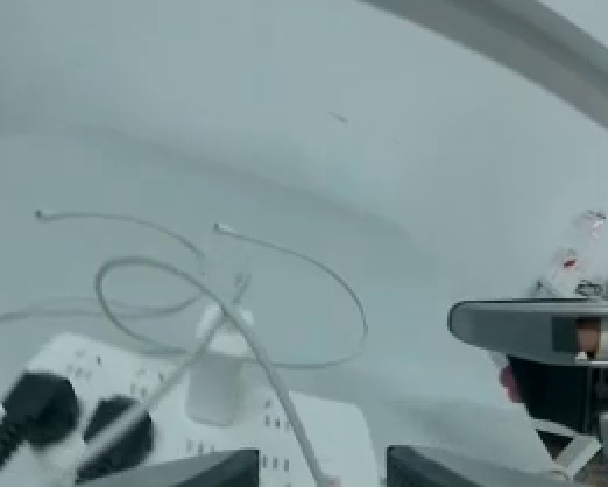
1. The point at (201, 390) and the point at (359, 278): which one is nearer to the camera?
point at (201, 390)
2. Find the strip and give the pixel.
(278, 448)
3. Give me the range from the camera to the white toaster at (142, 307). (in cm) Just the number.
not in frame
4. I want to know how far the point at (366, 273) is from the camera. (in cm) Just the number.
58.5
